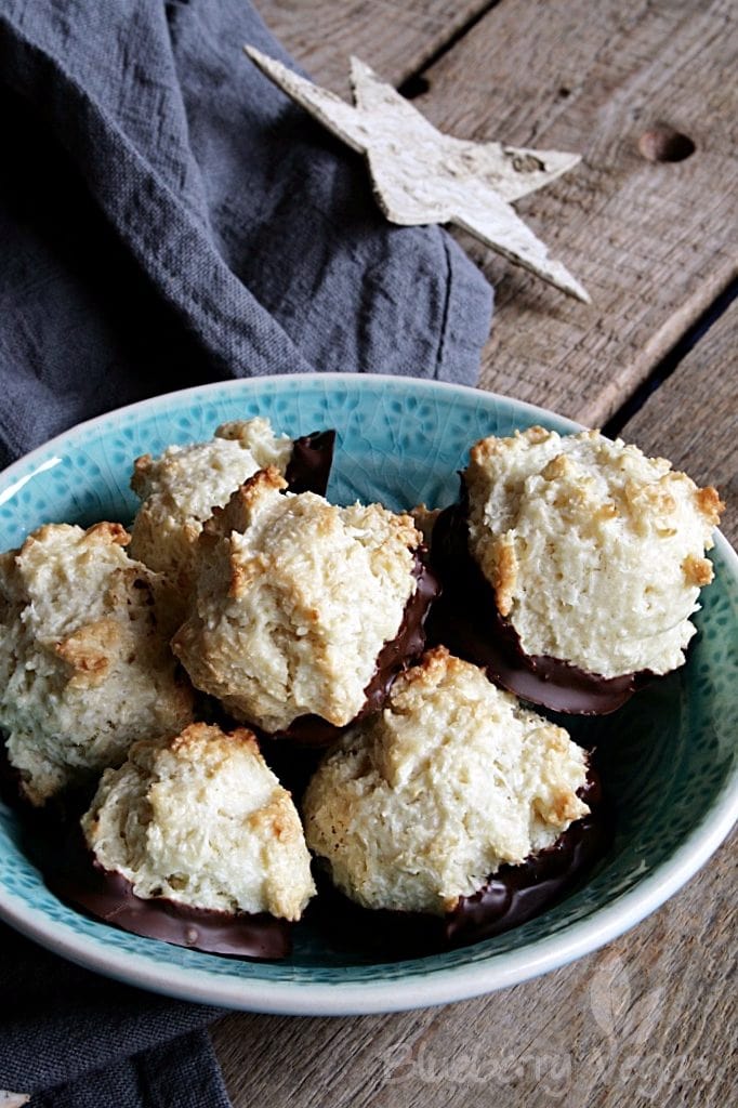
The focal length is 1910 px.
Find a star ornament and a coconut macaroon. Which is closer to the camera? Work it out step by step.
Star ornament: at (436, 167), depth ≈ 46.7 cm
Coconut macaroon: at (442, 791), depth ≈ 30.5 cm
Compare the depths: 30.5 < 46.7
Closer: coconut macaroon
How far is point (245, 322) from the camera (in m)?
0.42
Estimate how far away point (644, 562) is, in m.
0.31
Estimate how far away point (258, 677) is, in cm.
30.3
